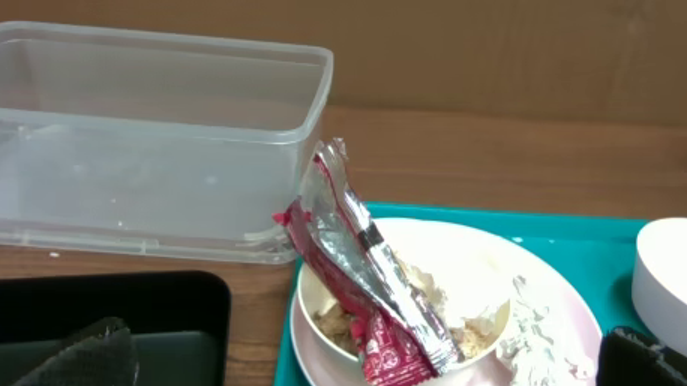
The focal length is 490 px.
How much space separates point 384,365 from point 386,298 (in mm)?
29

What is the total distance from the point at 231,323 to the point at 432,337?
146mm

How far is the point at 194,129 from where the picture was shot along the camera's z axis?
12.04 inches

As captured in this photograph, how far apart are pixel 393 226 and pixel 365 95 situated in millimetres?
293

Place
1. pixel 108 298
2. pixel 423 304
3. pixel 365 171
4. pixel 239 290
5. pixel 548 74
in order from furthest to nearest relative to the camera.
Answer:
pixel 548 74
pixel 365 171
pixel 239 290
pixel 108 298
pixel 423 304

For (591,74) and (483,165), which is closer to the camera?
(483,165)

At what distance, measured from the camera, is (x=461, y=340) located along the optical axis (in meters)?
0.244

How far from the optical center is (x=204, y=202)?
1.131 ft

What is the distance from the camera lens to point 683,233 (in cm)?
33.6

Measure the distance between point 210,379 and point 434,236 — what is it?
0.572 feet

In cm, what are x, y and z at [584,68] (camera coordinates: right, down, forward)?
(29.7, -15.4, 57.8)

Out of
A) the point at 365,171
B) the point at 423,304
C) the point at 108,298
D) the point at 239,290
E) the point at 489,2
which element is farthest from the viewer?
the point at 489,2

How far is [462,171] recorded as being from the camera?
1.586 ft

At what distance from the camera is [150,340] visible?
0.294 metres

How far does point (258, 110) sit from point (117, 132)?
0.589 feet

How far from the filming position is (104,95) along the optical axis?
48.6cm

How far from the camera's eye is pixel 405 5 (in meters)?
0.543

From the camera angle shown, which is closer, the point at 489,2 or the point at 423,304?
the point at 423,304

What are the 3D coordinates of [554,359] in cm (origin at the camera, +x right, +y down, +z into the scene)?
(10.8, 8.5, 24.7)

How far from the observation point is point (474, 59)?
22.67 inches

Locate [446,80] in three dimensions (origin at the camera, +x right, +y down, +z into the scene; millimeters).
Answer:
(128, -140, 593)

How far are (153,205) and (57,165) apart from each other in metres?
0.066
